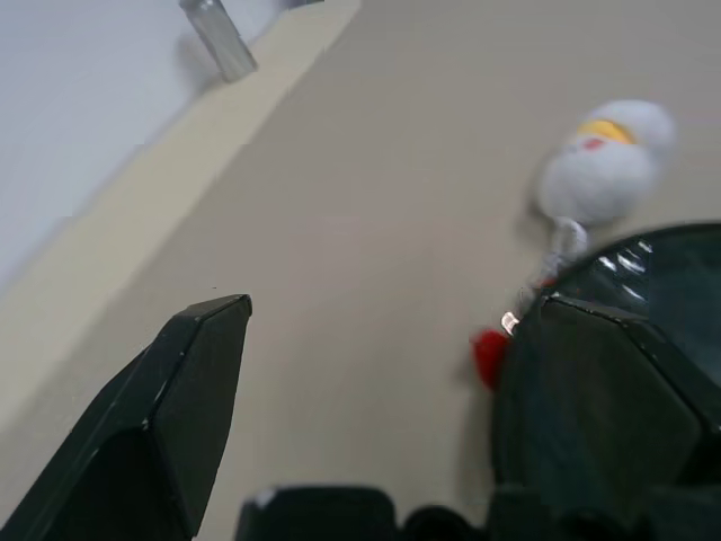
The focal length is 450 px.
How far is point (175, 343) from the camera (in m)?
0.072
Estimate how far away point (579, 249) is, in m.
0.227
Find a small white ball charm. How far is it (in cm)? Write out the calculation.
Pixel: (603, 168)
Edge pixels: (563, 218), (657, 105)
Size in pixels = √((657 - 563)² + (218 - 105)²) = 147 px
True size ≈ 7.8 cm
Depth = focal length · true size / size in pixels = 450 · 7.8 / 147 = 23.9 cm
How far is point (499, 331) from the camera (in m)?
0.205
